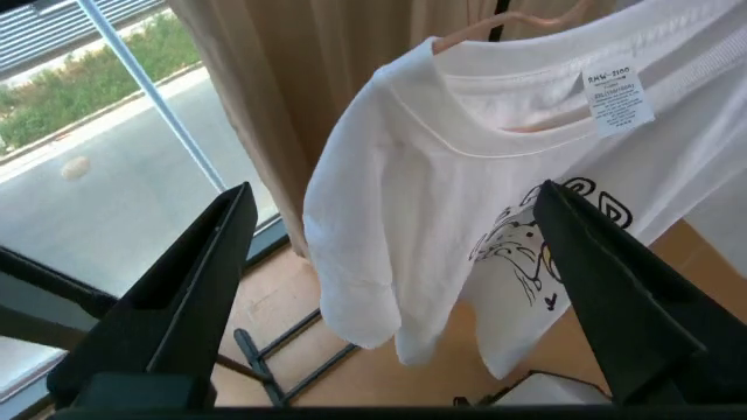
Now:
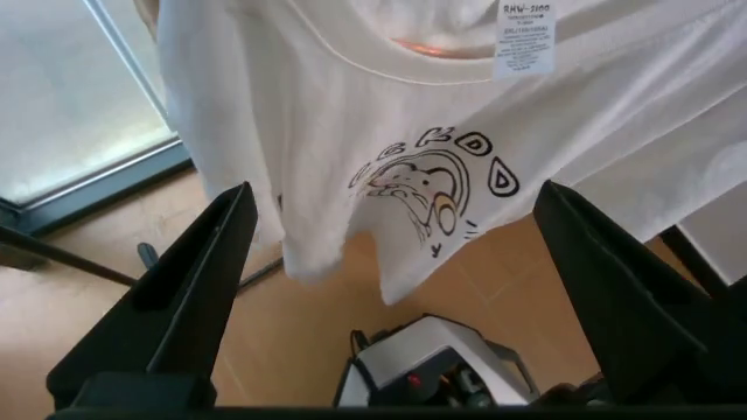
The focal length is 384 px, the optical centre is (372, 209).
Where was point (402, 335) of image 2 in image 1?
[509, 397]
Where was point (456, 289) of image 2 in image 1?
[558, 342]
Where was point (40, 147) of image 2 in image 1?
[151, 252]
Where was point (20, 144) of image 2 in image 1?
[137, 251]
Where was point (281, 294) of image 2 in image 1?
[373, 366]
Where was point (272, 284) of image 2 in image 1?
[362, 356]
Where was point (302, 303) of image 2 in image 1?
[395, 374]
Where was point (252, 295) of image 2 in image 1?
[344, 370]
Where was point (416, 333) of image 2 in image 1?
[524, 393]
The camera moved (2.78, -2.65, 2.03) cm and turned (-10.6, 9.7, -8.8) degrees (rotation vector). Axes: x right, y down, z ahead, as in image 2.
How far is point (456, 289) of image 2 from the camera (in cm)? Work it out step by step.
In image 1: (558, 342)
Lens distortion: small
With the camera's turn undone = (558, 342) rotated by (10.6, -9.7, 8.8) degrees = (462, 280)
Shift in y = 280 - 289 = -9 px, too small to triangulate
Depth by eye ~ 136.0 cm
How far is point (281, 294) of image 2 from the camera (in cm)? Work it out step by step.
In image 1: (373, 366)
Lens distortion: small
With the camera's turn undone = (373, 366) rotated by (10.6, -9.7, 8.8) degrees = (291, 284)
Shift in x = 291 - 281 = 10 px
Pixels from centre = 291 - 372 = -81 px
Depth = (focal length * move right - pixels from centre * move ahead) / shift = (384 * 2.78 - (-81) * 2.03) / 10 = (1067.52 - (-164.43)) / 10 = 1231.95 / 10 = 123.2 cm
